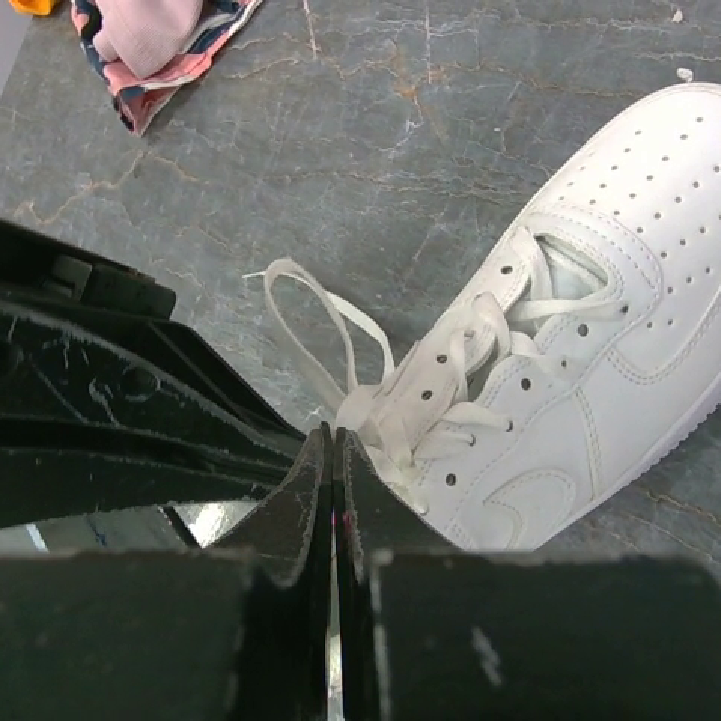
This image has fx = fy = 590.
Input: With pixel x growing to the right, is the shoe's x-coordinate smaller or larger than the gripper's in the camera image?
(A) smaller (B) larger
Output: (B) larger
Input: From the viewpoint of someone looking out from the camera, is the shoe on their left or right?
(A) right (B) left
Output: (A) right
